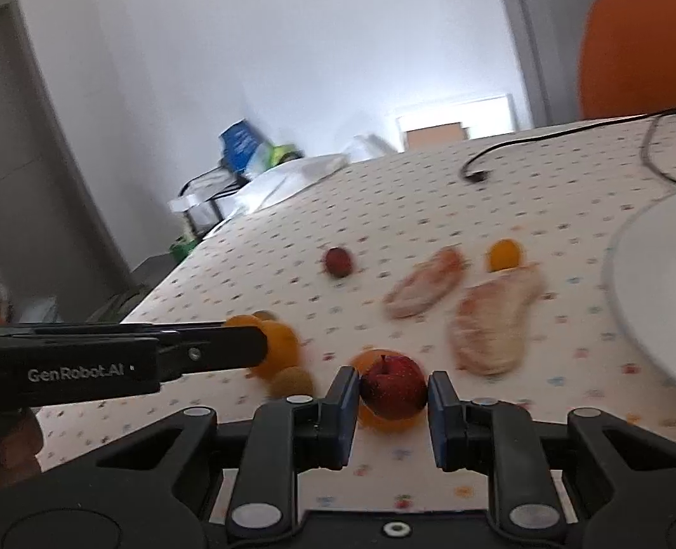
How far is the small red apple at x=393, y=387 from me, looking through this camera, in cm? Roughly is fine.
12 centimetres
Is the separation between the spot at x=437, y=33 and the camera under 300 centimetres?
yes
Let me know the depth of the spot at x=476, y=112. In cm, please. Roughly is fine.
168 centimetres
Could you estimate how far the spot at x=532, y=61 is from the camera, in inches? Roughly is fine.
59 inches
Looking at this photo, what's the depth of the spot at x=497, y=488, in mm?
64 millimetres
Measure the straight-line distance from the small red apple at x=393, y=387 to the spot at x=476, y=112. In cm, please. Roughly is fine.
176 centimetres
